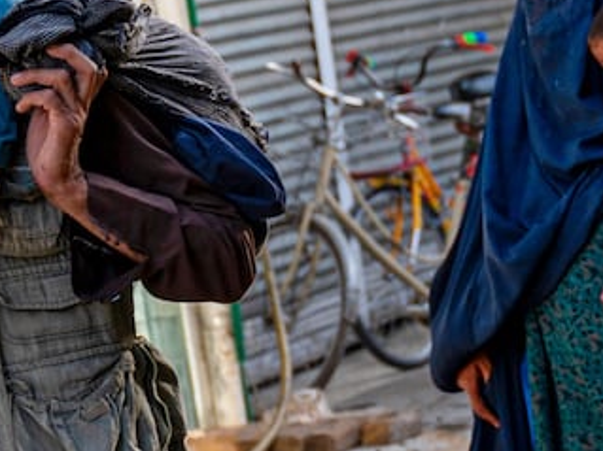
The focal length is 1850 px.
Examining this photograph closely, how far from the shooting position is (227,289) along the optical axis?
265 cm

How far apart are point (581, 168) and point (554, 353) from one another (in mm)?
383

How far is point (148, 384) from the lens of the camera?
279cm

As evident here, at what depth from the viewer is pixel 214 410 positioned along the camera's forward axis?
7138 millimetres

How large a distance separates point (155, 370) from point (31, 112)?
0.49 m

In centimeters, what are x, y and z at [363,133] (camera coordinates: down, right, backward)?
(-43, 29, -863)

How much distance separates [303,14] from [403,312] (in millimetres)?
1445

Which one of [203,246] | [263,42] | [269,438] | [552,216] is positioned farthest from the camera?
[263,42]

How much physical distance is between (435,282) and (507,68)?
518 mm

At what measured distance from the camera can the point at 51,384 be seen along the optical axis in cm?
263

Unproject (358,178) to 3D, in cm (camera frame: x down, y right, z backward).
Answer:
(-22, 26, -846)

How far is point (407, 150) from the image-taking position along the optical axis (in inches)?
336

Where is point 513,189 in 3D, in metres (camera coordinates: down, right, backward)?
(-0.07, 0.44, -3.84)

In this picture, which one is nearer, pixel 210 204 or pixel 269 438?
pixel 210 204

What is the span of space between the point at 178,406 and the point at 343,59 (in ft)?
19.0

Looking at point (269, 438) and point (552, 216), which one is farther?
point (269, 438)

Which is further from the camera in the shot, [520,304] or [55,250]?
[520,304]

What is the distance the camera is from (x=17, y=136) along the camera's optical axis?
8.44 feet

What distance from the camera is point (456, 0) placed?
368 inches

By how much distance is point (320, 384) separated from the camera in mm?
7848

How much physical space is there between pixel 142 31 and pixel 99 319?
42 centimetres

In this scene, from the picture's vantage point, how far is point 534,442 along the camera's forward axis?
3.88 meters

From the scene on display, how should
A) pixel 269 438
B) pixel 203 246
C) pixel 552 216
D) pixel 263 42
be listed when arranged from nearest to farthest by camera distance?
pixel 203 246 < pixel 552 216 < pixel 269 438 < pixel 263 42
